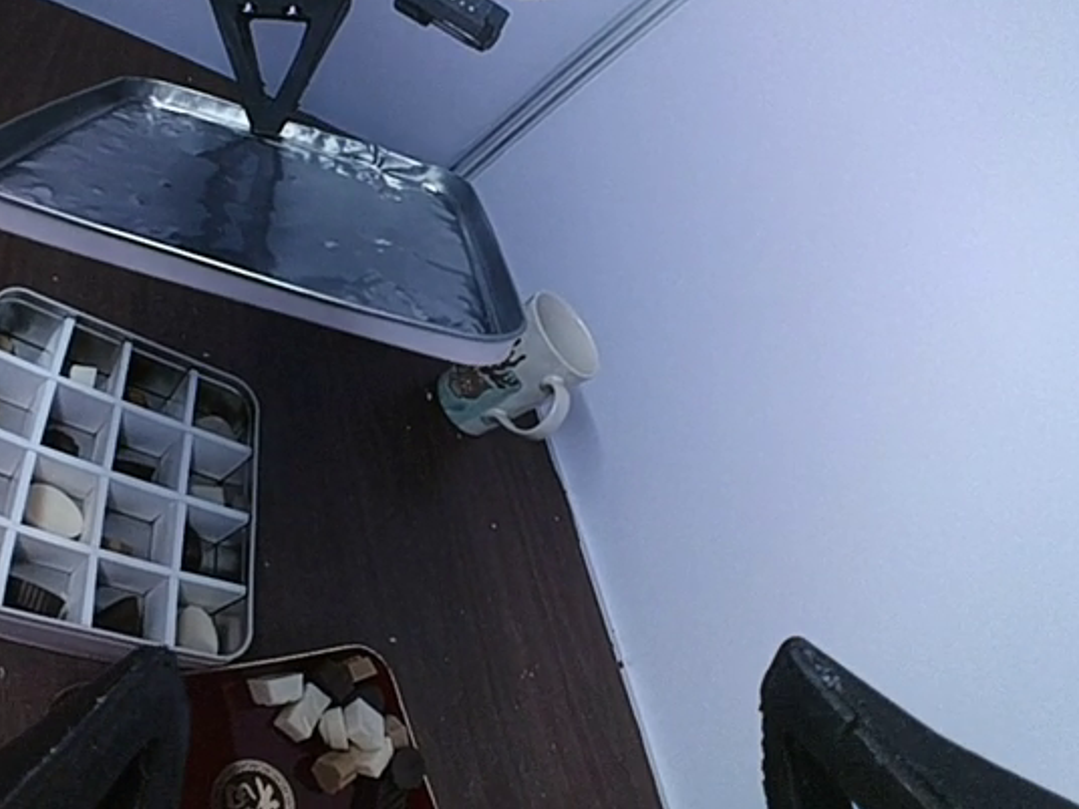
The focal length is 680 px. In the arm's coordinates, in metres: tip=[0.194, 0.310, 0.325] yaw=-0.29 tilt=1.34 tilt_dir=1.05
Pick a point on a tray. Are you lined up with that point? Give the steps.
Tray: at (143, 176)
Where the gripper would land if it went straight down: (32, 774)
Gap right in the picture ~ -0.078 m (measured in the arm's xy plane; from this camera angle, the point appears right of the landing spot)
Gap up in the picture ~ 0.175 m
Picture right, in the arm's axes = (cos(yaw), sin(yaw)) = (cos(-0.29), sin(-0.29)) = (0.958, -0.286)
Picture up, in the arm's axes = (-sin(yaw), cos(yaw)) = (0.286, 0.958)
Move = gap right * picture right + gap up * picture up = -0.078 * (0.958, -0.286) + 0.175 * (0.286, 0.958) = (-0.025, 0.190) m
New position = tip + move = (0.194, 0.310) + (-0.025, 0.190) = (0.169, 0.500) m
Length of the move = sqrt((-0.025)**2 + 0.190**2) = 0.192 m
Lined up (within 0.02 m)? 0.192 >= 0.02, so no
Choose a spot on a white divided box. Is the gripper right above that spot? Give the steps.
White divided box: at (85, 411)
Where the gripper would land if it went straight down: (32, 774)
Gap right in the picture ~ -0.042 m (measured in the arm's xy plane; from this camera angle, the point appears right of the landing spot)
Gap up in the picture ~ 0.195 m
Picture right, in the arm's axes = (cos(yaw), sin(yaw)) = (cos(-0.29), sin(-0.29)) = (0.958, -0.286)
Picture up, in the arm's axes = (-sin(yaw), cos(yaw)) = (0.286, 0.958)
Move = gap right * picture right + gap up * picture up = -0.042 * (0.958, -0.286) + 0.195 * (0.286, 0.958) = (0.016, 0.199) m
New position = tip + move = (0.194, 0.310) + (0.016, 0.199) = (0.210, 0.509) m
Length of the move = sqrt(0.016**2 + 0.199**2) = 0.200 m
Lined up (within 0.02 m)? 0.200 >= 0.02, so no
